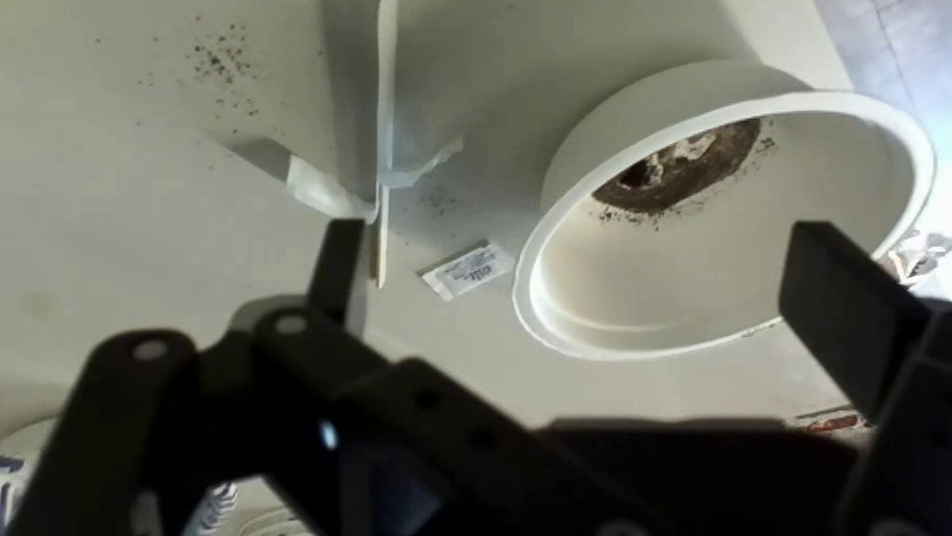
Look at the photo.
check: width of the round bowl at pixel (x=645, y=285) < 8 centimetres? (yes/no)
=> No
